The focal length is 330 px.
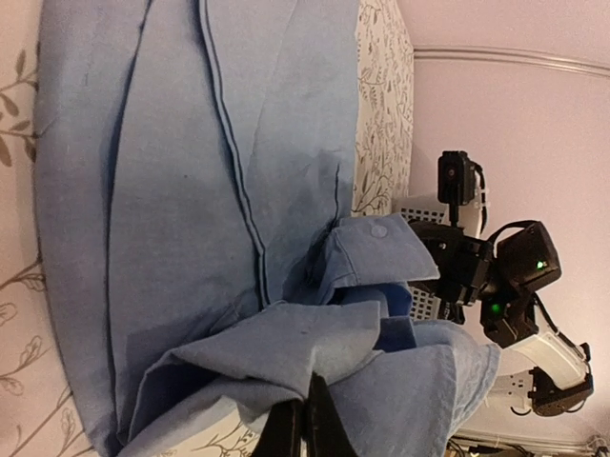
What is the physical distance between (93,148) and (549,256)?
0.38 meters

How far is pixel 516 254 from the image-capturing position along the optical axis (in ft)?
0.98

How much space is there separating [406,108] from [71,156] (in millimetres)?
643

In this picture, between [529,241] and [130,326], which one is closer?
[130,326]

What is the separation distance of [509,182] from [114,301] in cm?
80.3

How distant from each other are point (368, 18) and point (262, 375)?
15.42 inches

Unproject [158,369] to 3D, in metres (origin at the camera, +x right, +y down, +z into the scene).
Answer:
(-0.054, 0.056, 0.107)

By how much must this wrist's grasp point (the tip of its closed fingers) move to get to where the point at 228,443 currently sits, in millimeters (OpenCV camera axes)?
(-48, 90, 81)

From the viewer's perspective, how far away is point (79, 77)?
0.07m

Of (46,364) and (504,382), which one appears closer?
(46,364)

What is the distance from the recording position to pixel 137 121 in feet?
0.31

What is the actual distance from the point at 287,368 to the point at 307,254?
13.3cm

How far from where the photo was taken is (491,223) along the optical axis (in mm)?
689

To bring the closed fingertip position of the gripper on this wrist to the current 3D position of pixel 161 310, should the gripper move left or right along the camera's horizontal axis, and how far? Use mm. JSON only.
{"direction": "left", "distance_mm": 55}

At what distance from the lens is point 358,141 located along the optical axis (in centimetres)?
33.6

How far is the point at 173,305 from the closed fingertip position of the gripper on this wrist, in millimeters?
61

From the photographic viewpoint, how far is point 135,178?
0.323ft

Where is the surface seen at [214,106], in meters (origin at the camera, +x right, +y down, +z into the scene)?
(-0.035, -0.048, 0.123)

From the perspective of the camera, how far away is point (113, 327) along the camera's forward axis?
0.10 m

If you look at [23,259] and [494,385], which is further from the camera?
[494,385]

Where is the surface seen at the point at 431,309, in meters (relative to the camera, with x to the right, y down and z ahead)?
(0.216, 0.143, 0.500)

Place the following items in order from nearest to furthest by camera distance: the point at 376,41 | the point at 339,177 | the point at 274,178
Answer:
the point at 274,178 → the point at 339,177 → the point at 376,41

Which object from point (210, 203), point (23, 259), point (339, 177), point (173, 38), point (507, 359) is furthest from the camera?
point (507, 359)

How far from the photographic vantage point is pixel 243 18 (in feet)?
0.41

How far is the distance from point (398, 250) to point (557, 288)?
0.70 metres

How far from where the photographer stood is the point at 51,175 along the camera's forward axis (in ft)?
0.25

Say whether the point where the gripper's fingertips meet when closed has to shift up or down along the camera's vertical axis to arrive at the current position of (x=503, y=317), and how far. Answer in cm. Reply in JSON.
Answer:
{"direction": "down", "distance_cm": 5.8}
